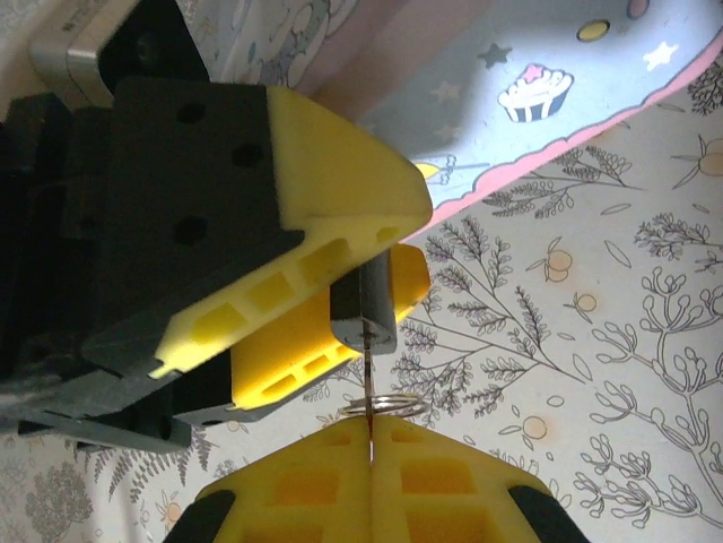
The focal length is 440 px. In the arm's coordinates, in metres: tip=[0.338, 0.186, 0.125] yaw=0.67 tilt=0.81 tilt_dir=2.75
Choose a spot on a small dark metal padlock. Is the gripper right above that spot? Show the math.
Small dark metal padlock: at (366, 303)
Going straight down, the gripper lands at: (485, 407)
Offset right in the picture ≈ 0.002 m
Offset up in the picture ≈ 0.028 m
Picture right, in the arm's axes = (cos(yaw), sin(yaw)) = (cos(0.67), sin(0.67)) = (0.784, 0.621)
Picture up, in the arm's axes = (-sin(yaw), cos(yaw)) = (-0.621, 0.784)
Move = offset right × picture right + offset up × picture up = 0.002 × (0.784, 0.621) + 0.028 × (-0.621, 0.784) = (-0.016, 0.023) m
New position = tip + move = (0.338, 0.186) + (-0.016, 0.023) = (0.322, 0.209) m
Length of the move = √((-0.016)² + 0.023²) = 0.028 m
Lined up (within 0.02 m)? 0.028 ≥ 0.02, so no
